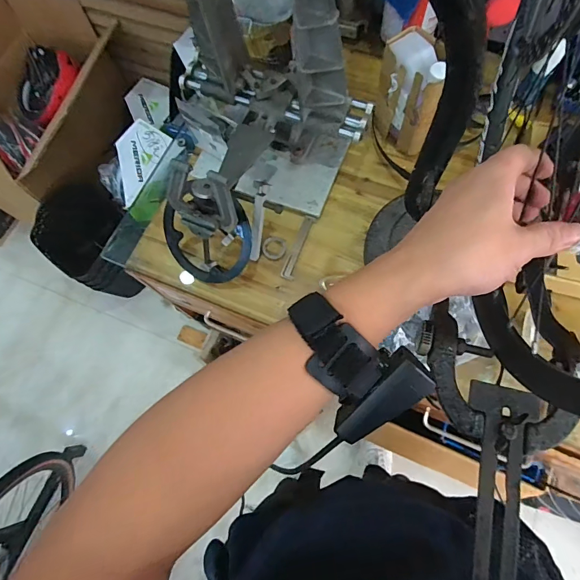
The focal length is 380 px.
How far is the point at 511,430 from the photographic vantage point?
0.874 feet

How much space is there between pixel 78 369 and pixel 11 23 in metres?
1.377

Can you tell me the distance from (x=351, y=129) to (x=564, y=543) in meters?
1.466

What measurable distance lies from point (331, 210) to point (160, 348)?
1101 mm

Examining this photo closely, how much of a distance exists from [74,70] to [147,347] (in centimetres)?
107.5

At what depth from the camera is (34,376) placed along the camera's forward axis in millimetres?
1623

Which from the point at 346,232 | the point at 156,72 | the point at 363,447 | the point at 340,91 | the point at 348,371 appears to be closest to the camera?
the point at 348,371

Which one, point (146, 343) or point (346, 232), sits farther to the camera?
point (146, 343)

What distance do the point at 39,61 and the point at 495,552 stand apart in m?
1.905

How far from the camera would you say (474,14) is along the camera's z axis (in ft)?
0.857

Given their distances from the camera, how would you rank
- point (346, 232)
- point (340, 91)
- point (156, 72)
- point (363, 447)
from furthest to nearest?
point (156, 72) > point (363, 447) > point (346, 232) > point (340, 91)

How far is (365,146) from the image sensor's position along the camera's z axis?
778mm

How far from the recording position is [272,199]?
749mm

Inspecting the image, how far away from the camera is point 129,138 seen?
4.235ft

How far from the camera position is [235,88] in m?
0.698

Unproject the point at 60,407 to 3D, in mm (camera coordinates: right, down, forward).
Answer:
(-920, 469, 1581)

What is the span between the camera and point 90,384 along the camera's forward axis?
63.04 inches

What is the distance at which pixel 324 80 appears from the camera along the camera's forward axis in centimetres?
61.1

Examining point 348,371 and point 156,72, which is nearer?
point 348,371

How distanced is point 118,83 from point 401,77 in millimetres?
1358

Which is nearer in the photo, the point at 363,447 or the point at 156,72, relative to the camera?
the point at 363,447

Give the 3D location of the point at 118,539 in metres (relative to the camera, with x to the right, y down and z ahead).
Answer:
(-0.082, 0.120, 0.190)

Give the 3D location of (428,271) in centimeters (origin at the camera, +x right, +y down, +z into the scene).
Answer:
(8.0, -1.1, 21.4)
